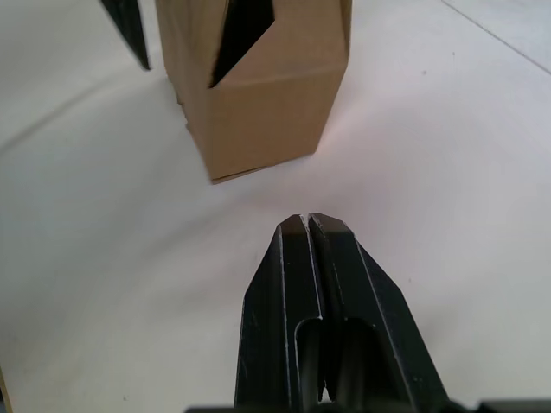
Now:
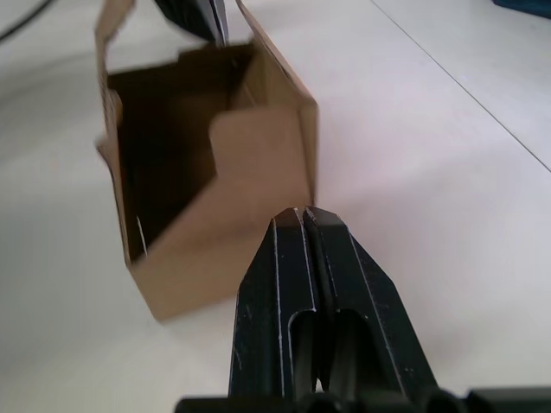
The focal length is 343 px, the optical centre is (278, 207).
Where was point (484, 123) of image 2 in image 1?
[447, 16]
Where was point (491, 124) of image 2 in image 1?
[453, 16]
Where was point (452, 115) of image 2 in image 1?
[419, 13]
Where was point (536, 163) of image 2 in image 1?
[496, 42]
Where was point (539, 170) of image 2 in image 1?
[499, 48]
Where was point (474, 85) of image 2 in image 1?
out of view
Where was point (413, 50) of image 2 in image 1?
out of view
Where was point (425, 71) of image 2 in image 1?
out of view
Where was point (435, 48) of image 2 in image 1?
out of view
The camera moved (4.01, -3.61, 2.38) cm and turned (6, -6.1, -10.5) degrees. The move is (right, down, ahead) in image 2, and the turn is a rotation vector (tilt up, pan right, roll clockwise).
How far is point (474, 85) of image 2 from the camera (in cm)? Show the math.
Same point in image 1: out of view, so can't triangulate
Depth by eye ≈ 27.3 cm
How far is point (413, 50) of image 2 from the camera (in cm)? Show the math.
Same point in image 1: out of view, so can't triangulate
Depth by eye ≈ 29.8 cm
